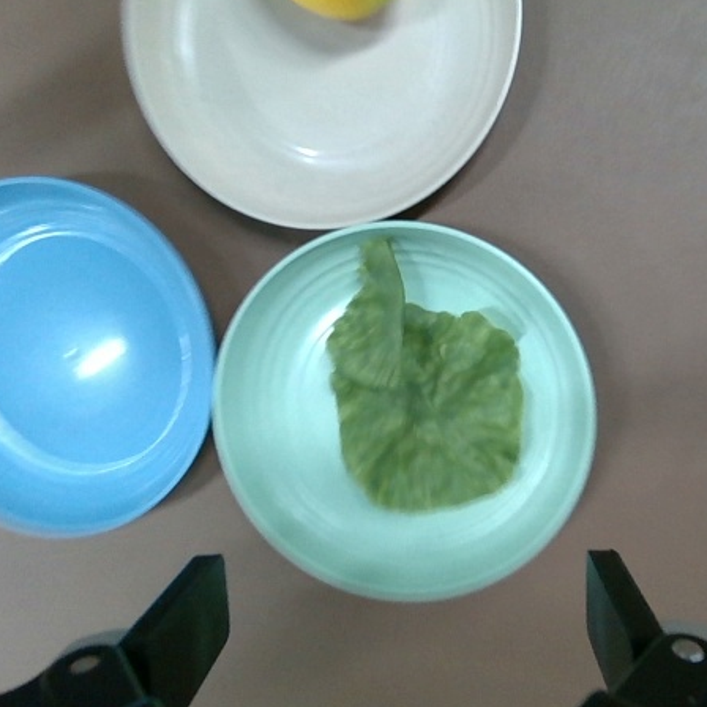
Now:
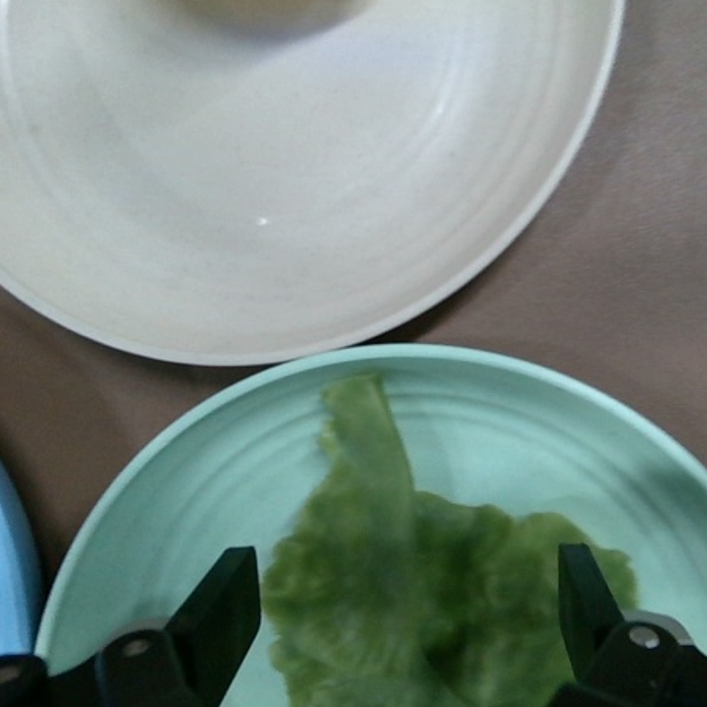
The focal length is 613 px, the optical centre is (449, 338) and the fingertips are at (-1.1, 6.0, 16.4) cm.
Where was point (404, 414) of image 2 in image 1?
[402, 261]
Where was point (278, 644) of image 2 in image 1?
[334, 373]
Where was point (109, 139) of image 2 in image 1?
[246, 105]
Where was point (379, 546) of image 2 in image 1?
[386, 328]
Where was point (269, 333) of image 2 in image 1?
[331, 214]
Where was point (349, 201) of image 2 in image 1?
[376, 145]
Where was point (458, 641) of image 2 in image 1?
[424, 379]
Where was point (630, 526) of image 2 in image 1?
[517, 324]
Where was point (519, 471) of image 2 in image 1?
[461, 293]
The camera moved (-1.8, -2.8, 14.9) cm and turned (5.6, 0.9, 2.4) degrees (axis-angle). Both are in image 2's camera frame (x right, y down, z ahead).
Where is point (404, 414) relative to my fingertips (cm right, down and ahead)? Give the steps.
In image 1: (402, 261)
Lens distortion: small
Without the rotation = (402, 261) rotated by (-5.6, -0.9, -2.4) degrees = (391, 323)
Disparity in y = 323 − 414 = -91 px
Pixels from centre = 323 − 338 = -15 px
Depth = (focal length × move down − pixels from centre × move ahead) / disparity = (613 × (-2.8) − (-15) × 14.9) / (-91) = (-1716.4 − (-223.5)) / (-91) = -1492.9 / (-91) = 16.4 cm
Right of the camera = (x − centre x) × depth / focal length = (404 − 449) × 16.4 / 613 = -1.2 cm
Down from the camera = (y − centre y) × depth / focal length = (414 − 338) × 16.4 / 613 = 2.0 cm
From the fingertips = (right, down, depth) − fingertips = (-1.2, 2.0, 16.4) − (-1.1, 6.0, 16.4) = (-0.1, -4.0, 0.0) cm
Would the fingertips close on that exact spot? no
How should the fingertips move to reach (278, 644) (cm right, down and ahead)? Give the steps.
In image 1: (334, 373)
Lens distortion: small
Without the rotation = (334, 373) rotated by (-5.6, -0.9, -2.4) degrees = (326, 439)
Disparity in y = 439 − 644 = -205 px
Pixels from centre = 439 − 338 = 101 px
Depth = (focal length × move down − pixels from centre × move ahead) / disparity = (613 × (-2.8) − 101 × 14.9) / (-205) = (-1716.4 − 1504.9) / (-205) = -3221.3 / (-205) = 15.7 cm
Right of the camera = (x − centre x) × depth / focal length = (278 − 449) × 15.7 / 613 = -4.4 cm
Down from the camera = (y − centre y) × depth / focal length = (644 − 338) × 15.7 / 613 = 7.8 cm
From the fingertips = (right, down, depth) − fingertips = (-4.4, 7.8, 15.7) − (-1.1, 6.0, 16.4) = (-3.3, 1.8, -0.7) cm
Would the fingertips close on that exact spot? no
